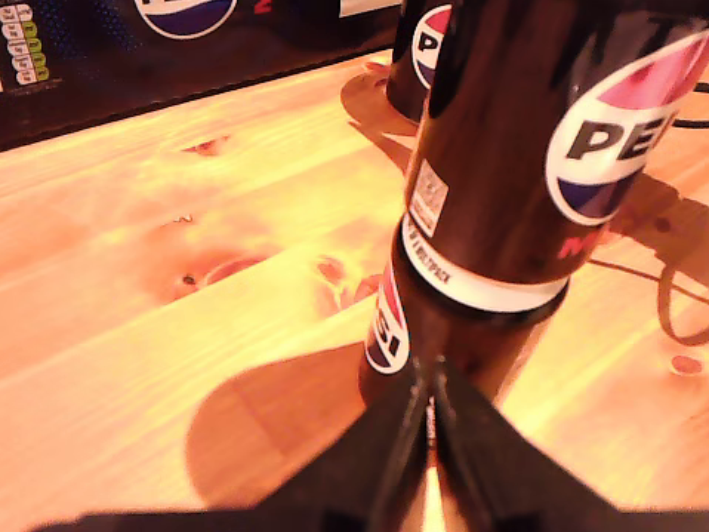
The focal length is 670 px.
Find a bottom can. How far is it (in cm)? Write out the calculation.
Position in the image: (421, 325)
Edges: (377, 304), (522, 364)
Size in the image = √((522 - 377)² + (364 - 304)²) = 157 px
Actual size ≈ 5.8 cm
Distance = focal length · actual size / size in the image = 670 · 5.8 / 157 = 24.8 cm
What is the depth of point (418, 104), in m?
0.423
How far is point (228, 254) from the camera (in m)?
0.340
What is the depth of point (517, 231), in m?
0.184
